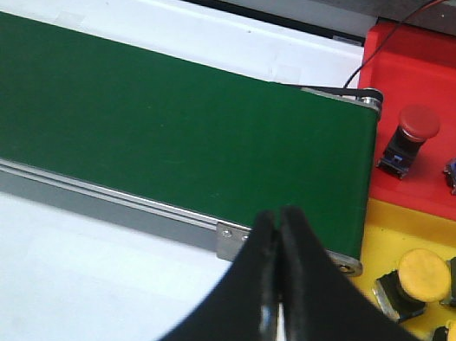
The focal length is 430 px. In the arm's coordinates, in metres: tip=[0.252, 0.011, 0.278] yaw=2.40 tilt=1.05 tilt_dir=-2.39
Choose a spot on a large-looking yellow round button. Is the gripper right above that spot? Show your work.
Large-looking yellow round button: at (425, 275)
Where the gripper would land: below the picture
Error right in the picture: about 0.124 m
Error up in the picture: about 0.062 m
Picture right, in the arm's axes = (cos(yaw), sin(yaw)) = (cos(2.40), sin(2.40)) = (-0.737, 0.675)
Picture up, in the arm's axes = (-sin(yaw), cos(yaw)) = (-0.675, -0.737)
Move = error right * picture right + error up * picture up = 0.124 * (-0.737, 0.675) + 0.062 * (-0.675, -0.737) = (-0.133, 0.038) m
Goal = tip + move = (0.252, 0.011) + (-0.133, 0.038) = (0.119, 0.049) m
Length of the move = sqrt((-0.133)^2 + 0.038^2) = 0.138 m
Lined up (within 0.02 m)? 0.138 >= 0.02, so no
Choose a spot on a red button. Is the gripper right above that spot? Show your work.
Red button: at (419, 119)
Where the gripper would land: below the picture
Error right in the picture: about 0.149 m
Error up in the picture: about 0.202 m
Picture right, in the arm's axes = (cos(yaw), sin(yaw)) = (cos(2.40), sin(2.40)) = (-0.737, 0.675)
Picture up, in the arm's axes = (-sin(yaw), cos(yaw)) = (-0.675, -0.737)
Move = error right * picture right + error up * picture up = 0.149 * (-0.737, 0.675) + 0.202 * (-0.675, -0.737) = (-0.246, -0.048) m
Goal = tip + move = (0.252, 0.011) + (-0.246, -0.048) = (0.006, -0.037) m
Length of the move = sqrt((-0.246)^2 + (-0.048)^2) = 0.251 m
Lined up (within 0.02 m)? 0.251 >= 0.02, so no
